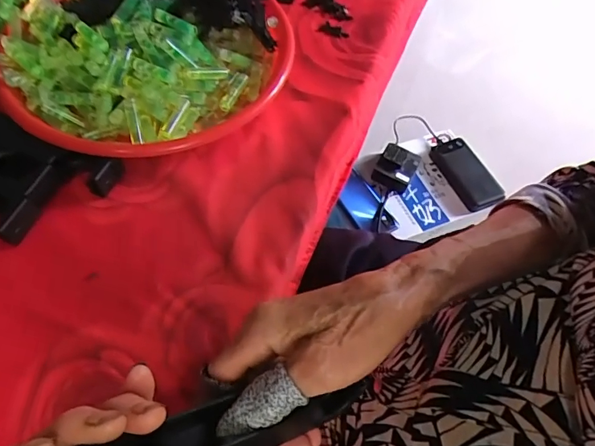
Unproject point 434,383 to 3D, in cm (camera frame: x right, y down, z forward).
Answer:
(7.7, 9.0, 25.3)

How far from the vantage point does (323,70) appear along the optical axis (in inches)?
16.93

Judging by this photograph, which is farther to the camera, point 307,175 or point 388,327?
point 307,175

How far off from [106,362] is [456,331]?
223mm

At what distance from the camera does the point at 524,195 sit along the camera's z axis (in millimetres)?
319

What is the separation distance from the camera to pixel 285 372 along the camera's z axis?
0.214 meters

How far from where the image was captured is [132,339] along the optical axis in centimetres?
29.4

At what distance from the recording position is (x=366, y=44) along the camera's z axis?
0.446m

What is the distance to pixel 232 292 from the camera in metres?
0.312

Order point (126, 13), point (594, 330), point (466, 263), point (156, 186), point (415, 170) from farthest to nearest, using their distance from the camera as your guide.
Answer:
point (415, 170)
point (126, 13)
point (156, 186)
point (466, 263)
point (594, 330)

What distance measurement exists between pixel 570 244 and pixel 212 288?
9.43 inches

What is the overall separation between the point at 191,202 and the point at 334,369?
0.189 metres

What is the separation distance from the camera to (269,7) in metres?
0.414

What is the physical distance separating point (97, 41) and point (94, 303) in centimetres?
21.6

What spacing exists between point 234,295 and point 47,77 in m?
0.236

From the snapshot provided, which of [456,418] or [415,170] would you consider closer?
[456,418]

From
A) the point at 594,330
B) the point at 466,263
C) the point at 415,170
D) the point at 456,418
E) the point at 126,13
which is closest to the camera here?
the point at 594,330

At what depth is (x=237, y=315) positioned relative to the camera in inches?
11.99

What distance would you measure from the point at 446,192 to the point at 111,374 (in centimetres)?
72.3

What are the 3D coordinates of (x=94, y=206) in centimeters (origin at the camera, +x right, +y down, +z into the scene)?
(-15.4, -1.2, 34.3)

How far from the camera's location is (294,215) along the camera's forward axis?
0.348m

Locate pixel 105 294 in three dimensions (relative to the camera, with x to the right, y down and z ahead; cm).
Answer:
(-13.2, 5.0, 30.9)

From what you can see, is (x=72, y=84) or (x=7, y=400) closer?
(x=7, y=400)
